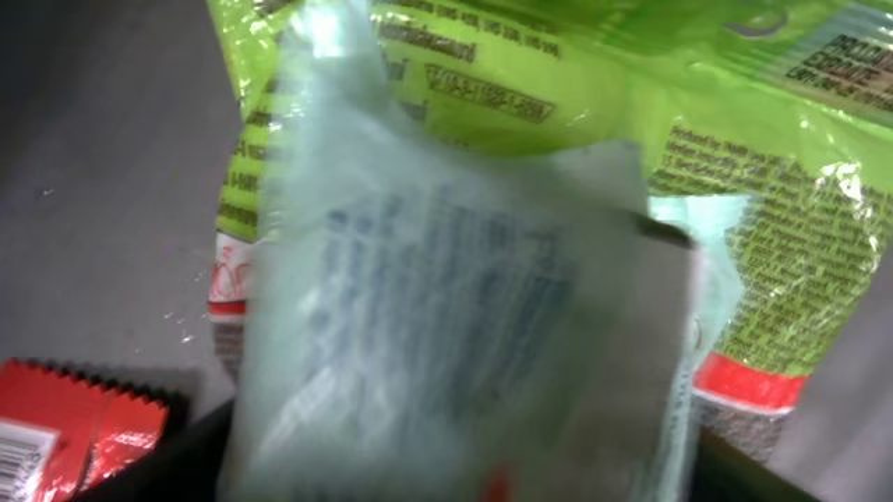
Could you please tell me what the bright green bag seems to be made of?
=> Shiny, flexible plastic film
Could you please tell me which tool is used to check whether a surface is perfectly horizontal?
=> A spirit level
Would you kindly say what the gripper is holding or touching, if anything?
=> Possibly the pale packet, but no gripper is clearly visible
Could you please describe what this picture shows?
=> A blurry, pale packet with printed text is close to the camera, in front of a shiny bright green bag, with a red packet at the lower left on a grey surface.
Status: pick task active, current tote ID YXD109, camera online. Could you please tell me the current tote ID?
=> YXD109
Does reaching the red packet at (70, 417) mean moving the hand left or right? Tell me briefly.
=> To bring the tool in line with the red packet at (70, 417), nudge it left.
